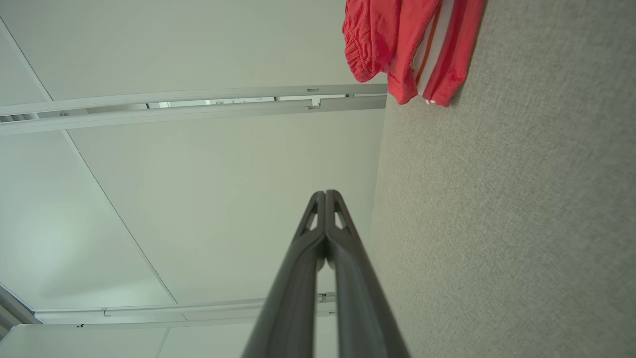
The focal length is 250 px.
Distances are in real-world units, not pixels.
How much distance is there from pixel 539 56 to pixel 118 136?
37.72 inches

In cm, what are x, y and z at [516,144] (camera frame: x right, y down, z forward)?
(12.9, -2.3, 15.8)

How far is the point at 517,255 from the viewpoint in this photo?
164 mm

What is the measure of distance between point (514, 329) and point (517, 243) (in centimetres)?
6.5

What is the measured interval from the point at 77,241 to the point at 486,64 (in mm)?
1389

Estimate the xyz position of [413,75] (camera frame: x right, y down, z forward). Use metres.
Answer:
(0.086, -0.093, 0.221)

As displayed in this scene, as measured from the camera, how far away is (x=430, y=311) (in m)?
0.283

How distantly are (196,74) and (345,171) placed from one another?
0.538 m

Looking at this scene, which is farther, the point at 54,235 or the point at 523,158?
the point at 54,235

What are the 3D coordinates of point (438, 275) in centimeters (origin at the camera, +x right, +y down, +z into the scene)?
(12.8, 10.3, 26.1)

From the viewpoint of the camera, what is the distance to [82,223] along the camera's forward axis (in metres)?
0.908

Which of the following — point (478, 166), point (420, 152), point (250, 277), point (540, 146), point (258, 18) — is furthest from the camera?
point (250, 277)

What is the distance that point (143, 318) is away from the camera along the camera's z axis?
1.249 meters

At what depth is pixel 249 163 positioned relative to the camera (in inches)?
32.23

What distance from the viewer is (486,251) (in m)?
0.192

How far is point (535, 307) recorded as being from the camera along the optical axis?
15.3 centimetres

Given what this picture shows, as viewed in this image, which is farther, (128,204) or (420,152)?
(128,204)

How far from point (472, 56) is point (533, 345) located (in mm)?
211

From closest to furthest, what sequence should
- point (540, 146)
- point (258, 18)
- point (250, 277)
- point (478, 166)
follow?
1. point (540, 146)
2. point (478, 166)
3. point (258, 18)
4. point (250, 277)

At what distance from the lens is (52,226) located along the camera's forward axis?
89.9 centimetres

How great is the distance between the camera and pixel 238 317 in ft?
4.083

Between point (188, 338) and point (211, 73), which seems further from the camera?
point (188, 338)

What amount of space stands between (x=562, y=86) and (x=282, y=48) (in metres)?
0.628
